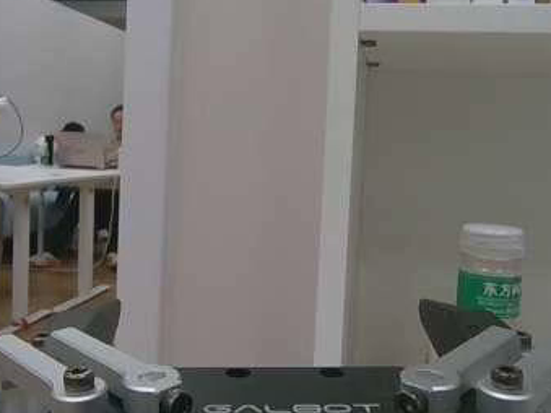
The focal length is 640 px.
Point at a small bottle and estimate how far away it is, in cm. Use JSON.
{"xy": [490, 246], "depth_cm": 41.7}
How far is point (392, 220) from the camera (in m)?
0.640
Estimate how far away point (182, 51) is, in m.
0.702
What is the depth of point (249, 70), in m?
0.685
